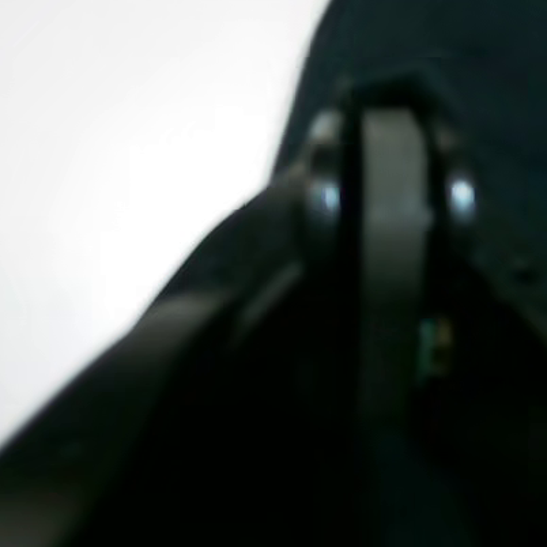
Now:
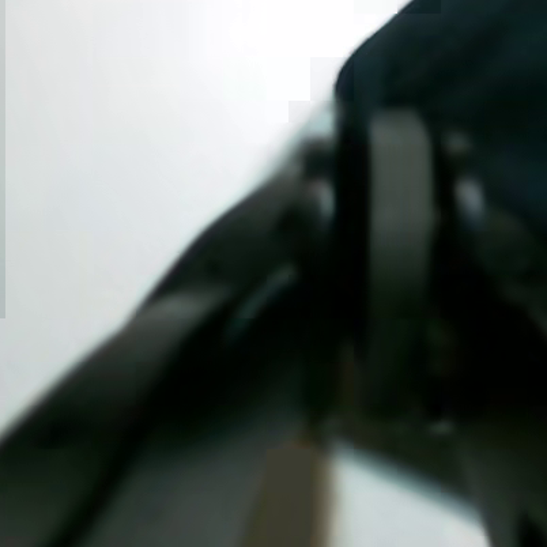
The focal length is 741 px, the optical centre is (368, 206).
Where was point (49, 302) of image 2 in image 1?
out of view
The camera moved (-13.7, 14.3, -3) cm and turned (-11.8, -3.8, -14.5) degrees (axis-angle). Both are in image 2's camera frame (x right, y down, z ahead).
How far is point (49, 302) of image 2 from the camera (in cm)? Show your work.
Match in image 1: out of view, so can't triangulate
Depth by eye ≈ 13.8 cm
